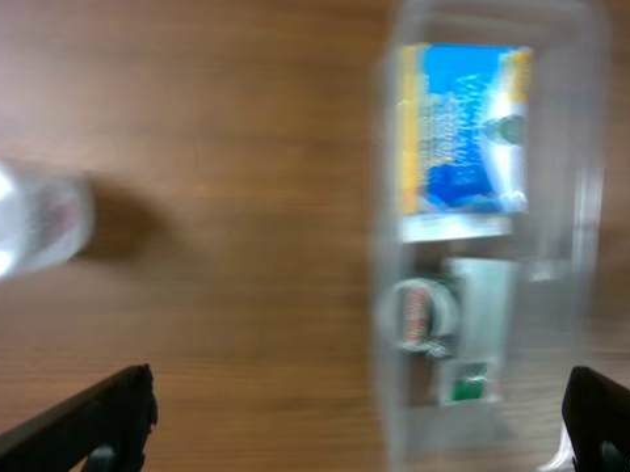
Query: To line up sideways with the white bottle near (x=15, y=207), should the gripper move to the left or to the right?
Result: Left
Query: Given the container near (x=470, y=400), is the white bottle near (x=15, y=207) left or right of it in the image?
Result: Left
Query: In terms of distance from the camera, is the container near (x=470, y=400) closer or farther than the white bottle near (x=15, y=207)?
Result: Farther
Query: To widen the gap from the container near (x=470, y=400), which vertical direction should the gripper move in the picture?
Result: Up
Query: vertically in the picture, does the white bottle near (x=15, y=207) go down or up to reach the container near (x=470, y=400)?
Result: Down
